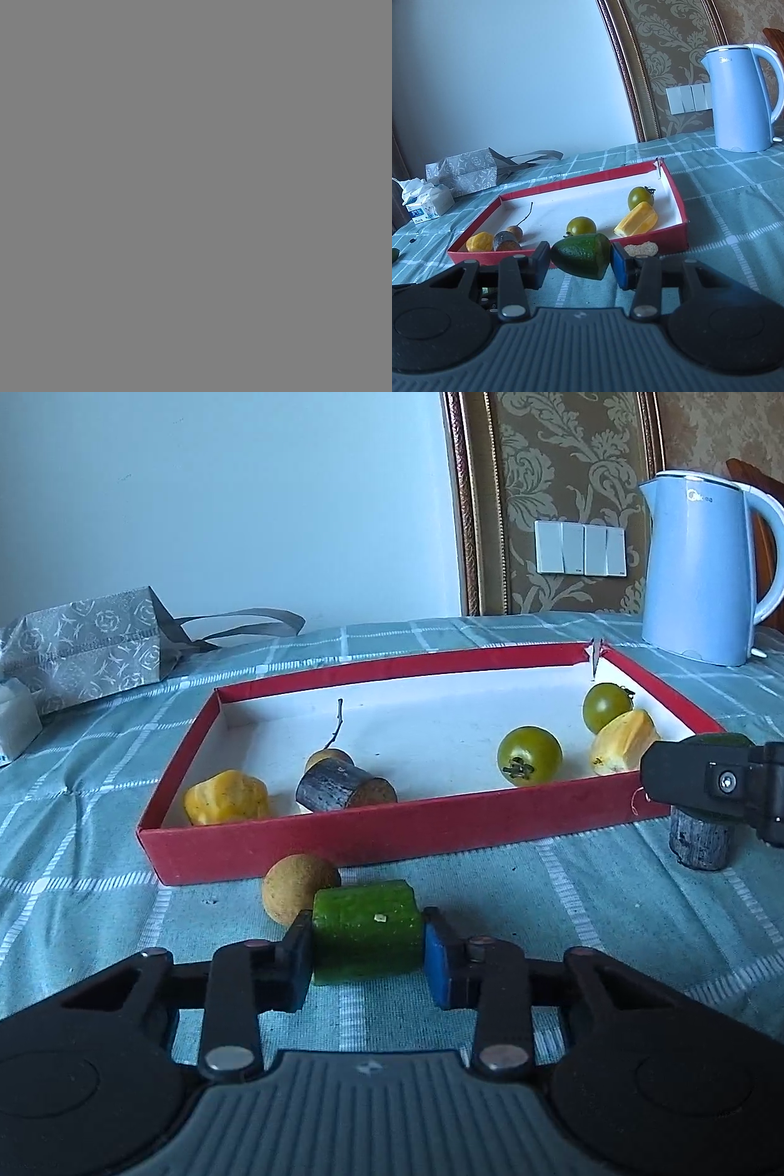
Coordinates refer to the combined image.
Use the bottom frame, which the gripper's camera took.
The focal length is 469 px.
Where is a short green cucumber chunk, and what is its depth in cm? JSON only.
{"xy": [366, 926], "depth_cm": 13.1}
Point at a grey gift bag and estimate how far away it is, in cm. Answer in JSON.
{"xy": [80, 641], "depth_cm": 45.9}
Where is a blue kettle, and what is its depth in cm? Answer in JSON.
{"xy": [698, 567], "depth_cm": 38.3}
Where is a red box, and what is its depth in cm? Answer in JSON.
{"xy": [373, 832], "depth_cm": 19.6}
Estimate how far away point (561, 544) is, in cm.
62.5
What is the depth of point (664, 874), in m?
0.181
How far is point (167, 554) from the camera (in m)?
0.658
